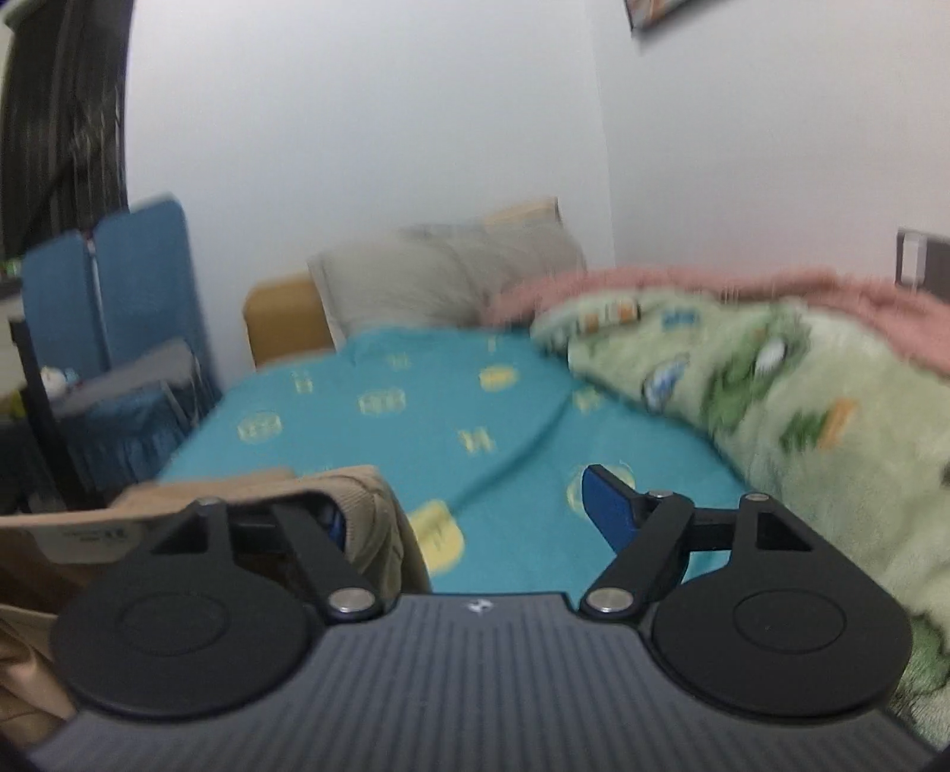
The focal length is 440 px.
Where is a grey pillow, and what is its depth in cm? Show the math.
Position in the image: (445, 279)
Opposite edges: (321, 298), (582, 253)
Size in pixels = sqrt((582 - 321)**2 + (298 - 253)**2) = 265 px
Physical size ~ 67.8 cm
Distance = focal length * physical size / size in pixels = 440 * 67.8 / 265 = 112.6 cm
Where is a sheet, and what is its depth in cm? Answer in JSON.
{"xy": [475, 415], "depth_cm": 65.8}
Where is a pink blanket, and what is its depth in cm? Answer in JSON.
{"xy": [772, 285], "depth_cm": 49.3}
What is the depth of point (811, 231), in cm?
58.8
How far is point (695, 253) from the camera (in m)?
0.90
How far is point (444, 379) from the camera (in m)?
0.81
